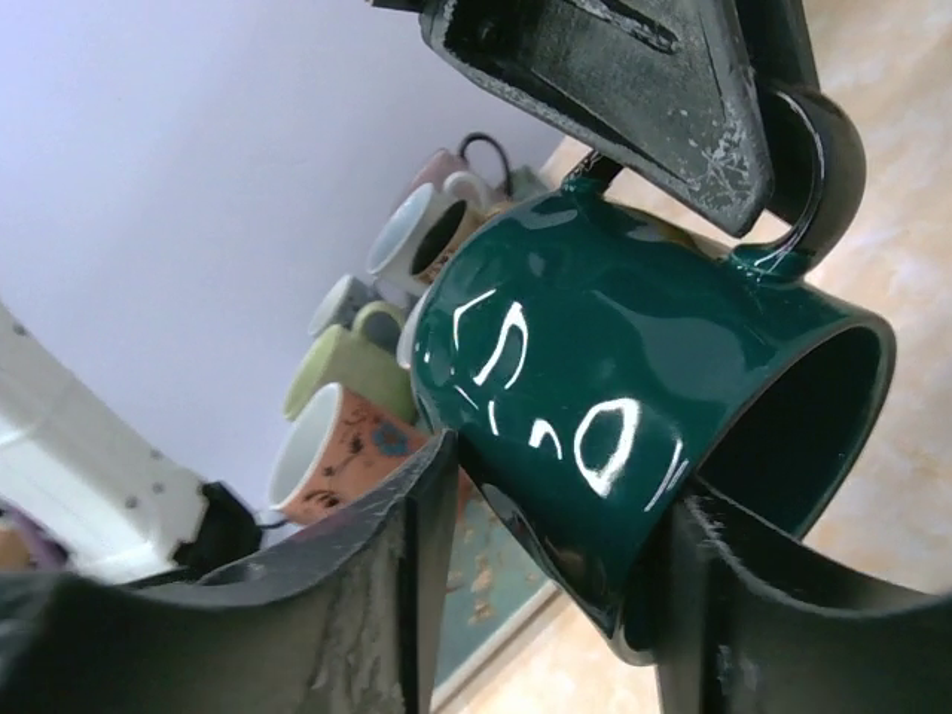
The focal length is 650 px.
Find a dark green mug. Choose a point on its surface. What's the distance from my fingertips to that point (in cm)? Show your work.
Where the fingertips would meet: at (548, 450), depth ≈ 14.9 cm
Dark green mug: at (632, 365), depth ≈ 11.3 cm
Forward = object depth − fingertip depth = 11.3 − 14.9 = -3.6 cm
Right of the fingertips ≈ 1.6 cm
Down from the fingertips ≈ -2.0 cm
Straight-line distance = √(forward² + right² + down²) = √((-3.6)² + 1.6² + (-2.0)²) = 4.4 cm
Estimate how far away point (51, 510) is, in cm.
35.7
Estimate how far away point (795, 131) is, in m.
0.113
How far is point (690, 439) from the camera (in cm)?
10.4
